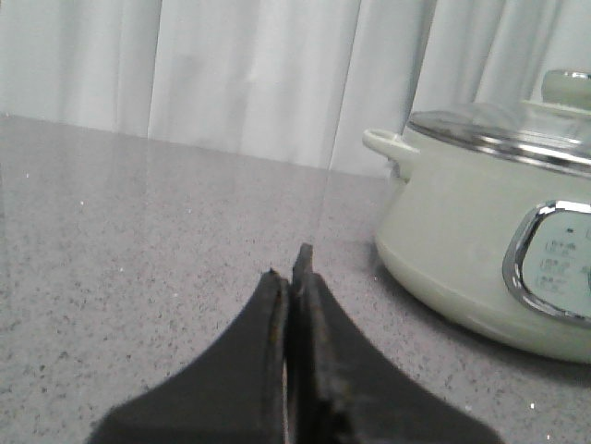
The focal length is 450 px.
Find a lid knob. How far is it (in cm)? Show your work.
Position in the image: (565, 86)
Endpoints: (565, 105), (569, 69)
Span in pixels = √((569 - 565)² + (105 - 69)²) = 36 px
True span ≈ 2.7 cm
Distance from the camera = focal length × true span / span in pixels = 450 × 2.7 / 36 = 33.8 cm
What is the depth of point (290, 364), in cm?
10.5
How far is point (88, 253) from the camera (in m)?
0.36
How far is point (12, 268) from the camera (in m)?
0.32
